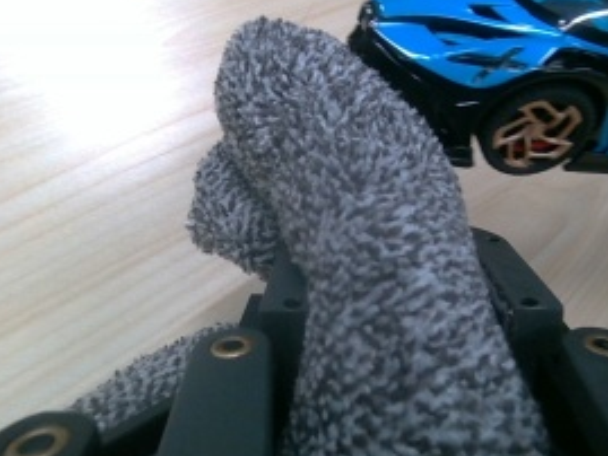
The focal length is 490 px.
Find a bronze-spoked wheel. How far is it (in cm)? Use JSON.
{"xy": [539, 129], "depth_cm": 9.4}
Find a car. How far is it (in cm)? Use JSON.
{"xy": [591, 68], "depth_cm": 8.7}
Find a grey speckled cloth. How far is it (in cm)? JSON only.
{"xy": [414, 432], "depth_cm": 5.6}
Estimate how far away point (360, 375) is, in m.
0.061
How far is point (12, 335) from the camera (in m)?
0.142
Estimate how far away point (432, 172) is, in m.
0.079
